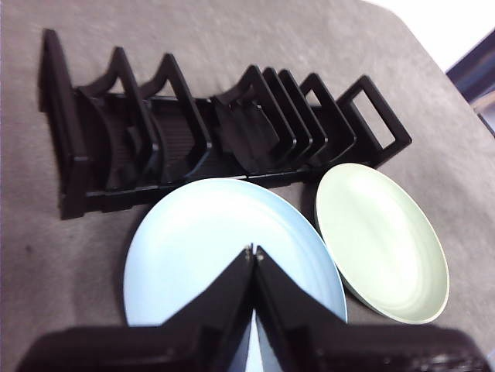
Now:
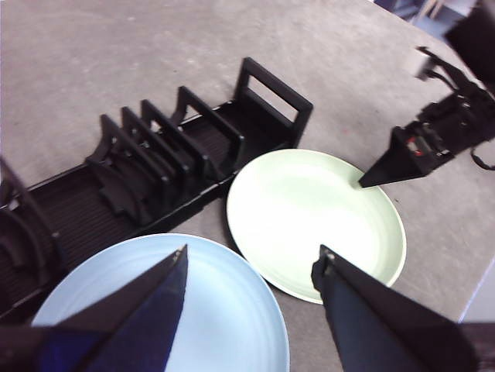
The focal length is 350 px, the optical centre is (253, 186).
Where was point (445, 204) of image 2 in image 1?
[476, 275]
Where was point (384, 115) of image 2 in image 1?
[443, 179]
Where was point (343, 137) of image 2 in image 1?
[409, 181]
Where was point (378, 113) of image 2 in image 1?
[439, 175]
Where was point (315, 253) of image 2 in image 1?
[370, 266]
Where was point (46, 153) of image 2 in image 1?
hidden
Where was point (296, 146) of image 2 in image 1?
[374, 170]
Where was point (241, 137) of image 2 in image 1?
[354, 138]
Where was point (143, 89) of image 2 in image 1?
[260, 61]
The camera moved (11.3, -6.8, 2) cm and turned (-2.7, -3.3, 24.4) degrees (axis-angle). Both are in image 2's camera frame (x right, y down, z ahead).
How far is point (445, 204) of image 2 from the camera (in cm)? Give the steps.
Match in image 1: (476, 275)
Lens distortion: small
Without the rotation = (476, 275) rotated by (2.7, 3.3, -24.4) degrees = (518, 154)
Shift in x = 518 - 445 = 73 px
Pixels from centre = 518 - 253 = 265 px
Depth = (focal length × move right - pixels from centre × move ahead) / shift = (350 × 11.3 - 265 × 2) / 73 = (3955 - 530) / 73 = 3425 / 73 = 46.9 cm
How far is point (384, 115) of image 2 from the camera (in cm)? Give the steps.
Match in image 1: (443, 179)
Lens distortion: small
Without the rotation = (443, 179) rotated by (2.7, 3.3, -24.4) degrees = (446, 77)
Shift in x = 446 - 384 = 62 px
Pixels from centre = 446 - 253 = 193 px
Depth = (focal length × move right - pixels from centre × move ahead) / shift = (350 × 11.3 - 193 × 2) / 62 = (3955 - 386) / 62 = 3569 / 62 = 57.6 cm
